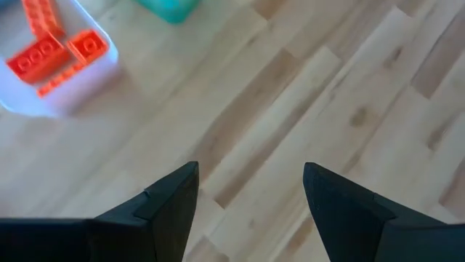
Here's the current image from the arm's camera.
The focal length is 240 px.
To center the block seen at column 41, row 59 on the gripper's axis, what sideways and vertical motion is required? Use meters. left: 0.245 m and up: 0.043 m
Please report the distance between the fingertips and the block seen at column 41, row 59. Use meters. 0.318 m
